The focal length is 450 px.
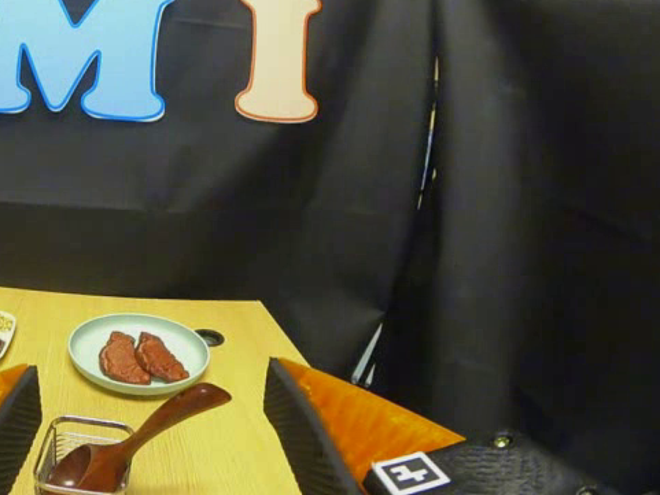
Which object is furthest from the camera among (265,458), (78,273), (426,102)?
(426,102)

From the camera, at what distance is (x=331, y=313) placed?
3.288 feet

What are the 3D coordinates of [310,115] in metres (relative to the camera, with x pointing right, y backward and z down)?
(-0.028, -0.855, -0.297)

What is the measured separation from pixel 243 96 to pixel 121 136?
250mm

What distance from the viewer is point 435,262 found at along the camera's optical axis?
89.7 cm

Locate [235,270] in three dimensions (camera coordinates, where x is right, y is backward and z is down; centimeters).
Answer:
(-19.1, -87.9, 5.5)

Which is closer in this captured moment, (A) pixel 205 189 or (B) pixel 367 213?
(A) pixel 205 189

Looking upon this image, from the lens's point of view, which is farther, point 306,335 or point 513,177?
point 306,335

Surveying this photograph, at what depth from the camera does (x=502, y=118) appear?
78.4 cm

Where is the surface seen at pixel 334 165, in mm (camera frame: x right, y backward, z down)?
(13, -907, -190)

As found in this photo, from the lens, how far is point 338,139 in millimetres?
904

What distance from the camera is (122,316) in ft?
2.066

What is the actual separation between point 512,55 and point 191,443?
89.1cm

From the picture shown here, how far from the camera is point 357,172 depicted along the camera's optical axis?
0.916 m

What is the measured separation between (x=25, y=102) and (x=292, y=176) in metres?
0.542

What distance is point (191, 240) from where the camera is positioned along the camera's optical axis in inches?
31.95

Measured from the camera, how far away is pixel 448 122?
0.860m

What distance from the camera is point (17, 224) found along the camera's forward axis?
63.3cm

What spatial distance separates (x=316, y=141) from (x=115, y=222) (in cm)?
44.1

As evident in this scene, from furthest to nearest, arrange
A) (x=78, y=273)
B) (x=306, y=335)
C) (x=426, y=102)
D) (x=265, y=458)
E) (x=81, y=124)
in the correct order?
(x=306, y=335) → (x=426, y=102) → (x=78, y=273) → (x=81, y=124) → (x=265, y=458)

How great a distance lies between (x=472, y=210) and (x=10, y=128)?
0.882m

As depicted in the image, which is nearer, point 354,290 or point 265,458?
point 265,458

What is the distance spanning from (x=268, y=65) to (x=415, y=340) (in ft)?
2.336
